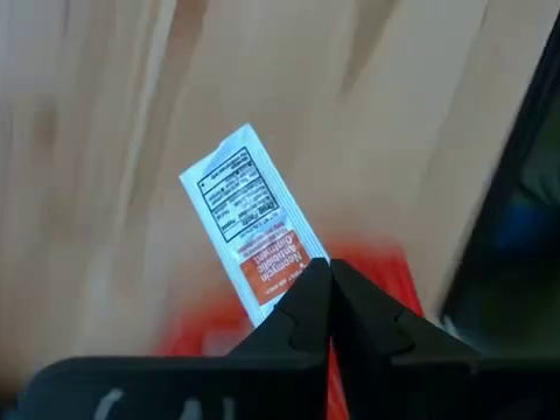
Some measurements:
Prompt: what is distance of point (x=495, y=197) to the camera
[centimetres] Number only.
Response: 26.9

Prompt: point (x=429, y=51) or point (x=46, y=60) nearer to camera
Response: point (x=46, y=60)

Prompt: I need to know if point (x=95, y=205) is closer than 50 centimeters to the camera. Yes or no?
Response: yes

